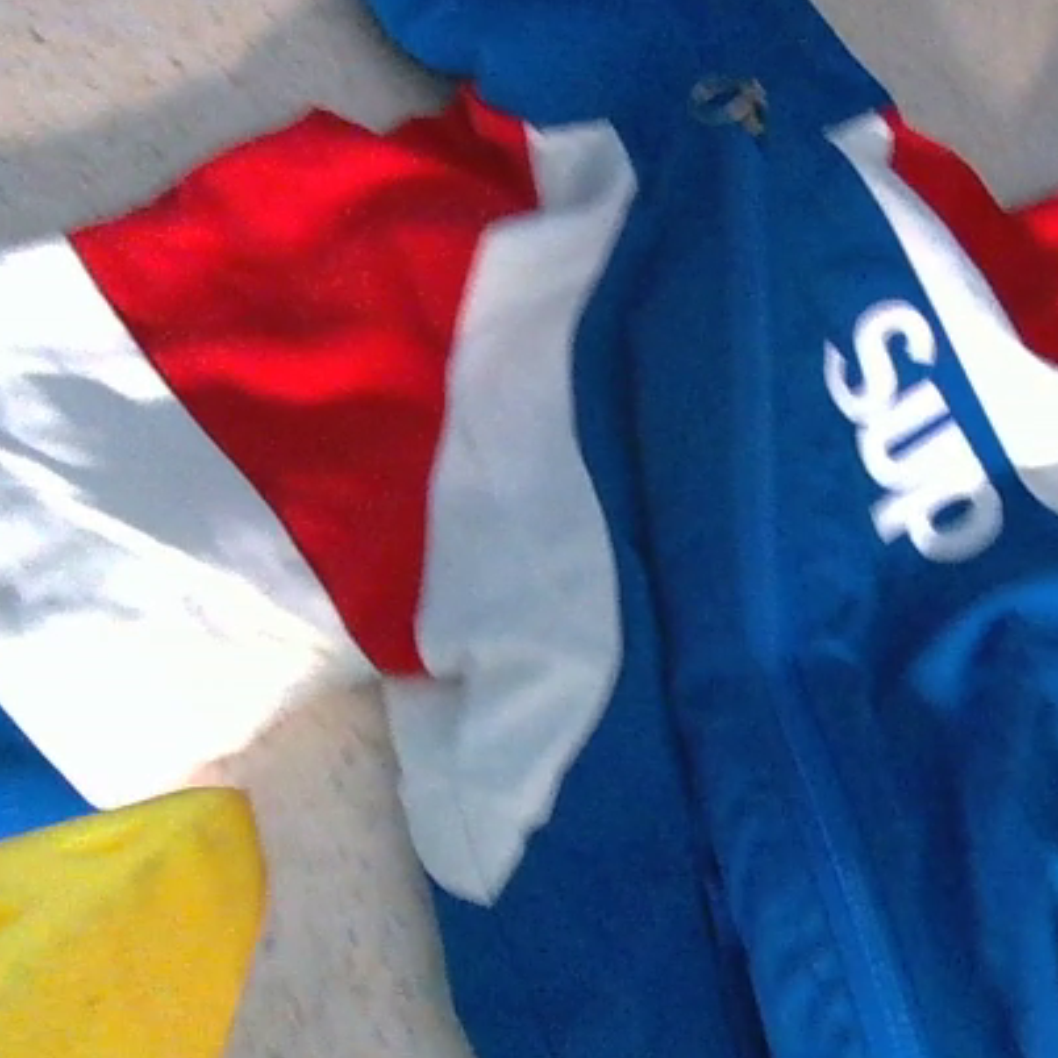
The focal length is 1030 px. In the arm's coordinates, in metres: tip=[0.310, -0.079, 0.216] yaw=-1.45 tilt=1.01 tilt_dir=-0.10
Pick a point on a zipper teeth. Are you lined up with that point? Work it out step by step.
Zipper teeth: at (880, 998)
Spot straight below the gripper: (413, 967)
Offset right in the image ≈ 0.108 m
Offset up in the image ≈ -0.006 m
Image right, in the arm's axes = (cos(yaw), sin(yaw)) = (cos(-1.45), sin(-1.45)) = (0.121, -0.993)
Image up, in the arm's axes = (-sin(yaw), cos(yaw)) = (0.993, 0.121)
Move = offset right · image right + offset up · image up = 0.108 · (0.121, -0.993) + (-0.006) · (0.993, 0.121) = (0.007, -0.108) m
Goal = tip + move = (0.310, -0.079) + (0.007, -0.108) = (0.317, -0.187) m
Length of the move = √(0.007² + (-0.108)²) = 0.108 m
Lined up (within 0.02 m)? 0.108 ≥ 0.02, so no
